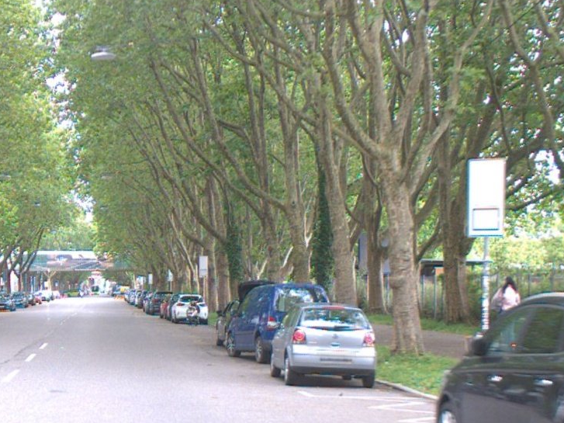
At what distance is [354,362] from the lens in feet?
73.9

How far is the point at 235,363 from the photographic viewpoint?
29.2m

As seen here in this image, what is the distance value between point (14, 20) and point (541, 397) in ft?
145

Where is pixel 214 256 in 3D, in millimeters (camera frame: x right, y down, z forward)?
(-4236, 2663, 78652)

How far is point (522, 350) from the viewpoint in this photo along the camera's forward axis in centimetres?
1063

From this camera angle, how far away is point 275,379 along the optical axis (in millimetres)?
24087

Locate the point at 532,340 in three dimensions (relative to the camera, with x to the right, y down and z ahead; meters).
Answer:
(2.03, 1.02, 10.56)

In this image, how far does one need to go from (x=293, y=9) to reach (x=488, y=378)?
19.1 m

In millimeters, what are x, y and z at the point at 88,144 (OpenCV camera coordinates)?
(-11824, -3945, 76592)

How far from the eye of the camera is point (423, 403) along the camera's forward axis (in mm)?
19378

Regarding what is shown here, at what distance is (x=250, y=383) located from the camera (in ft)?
75.6

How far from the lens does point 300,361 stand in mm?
22548

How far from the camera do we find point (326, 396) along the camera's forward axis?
2027 cm

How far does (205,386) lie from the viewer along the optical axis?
21326 mm
